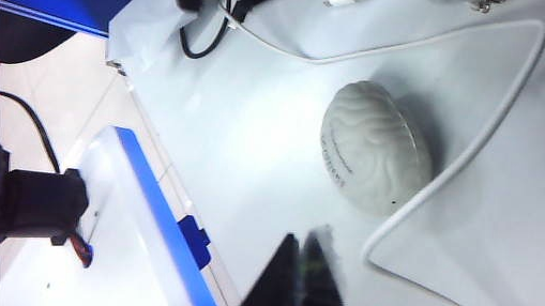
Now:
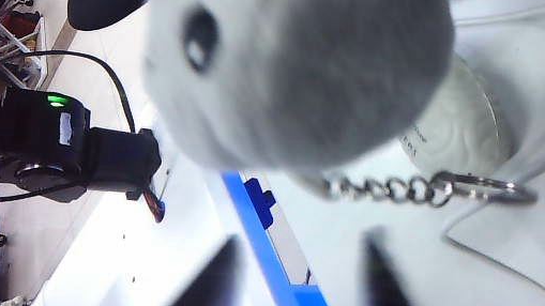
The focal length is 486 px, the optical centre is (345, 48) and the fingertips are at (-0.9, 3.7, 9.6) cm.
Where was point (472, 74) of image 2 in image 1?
[395, 105]
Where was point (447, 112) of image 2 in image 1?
[369, 143]
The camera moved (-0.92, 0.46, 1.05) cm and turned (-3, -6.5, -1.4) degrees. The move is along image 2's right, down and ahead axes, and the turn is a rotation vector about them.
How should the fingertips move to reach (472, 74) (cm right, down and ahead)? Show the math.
In image 1: (395, 105)
Lens distortion: small
With the camera's turn undone = (395, 105) rotated by (3, 6.5, 1.4) degrees = (450, 82)
Parallax in x = 450 − 472 = -22 px
Pixels from centre = 450 − 345 = 105 px
Depth = (focal length × move right − pixels from centre × move ahead) ÷ parallax = (486 × (-0.92) − 105 × 1.05) ÷ (-22) = (-447.12 − 110.25) ÷ (-22) = -557.37 ÷ (-22) = 25.3 cm
Right of the camera = (x − centre x) × depth ÷ focal length = (472 − 345) × 25.3 ÷ 486 = 6.6 cm
Down from the camera = (y − centre y) × depth ÷ focal length = (74 − 48) × 25.3 ÷ 486 = 1.4 cm
From the fingertips = (right, down, depth) − fingertips = (6.6, 1.4, 25.3) − (-0.9, 3.7, 9.6) = (7.5, -2.3, 15.7) cm
Between the fingers? no
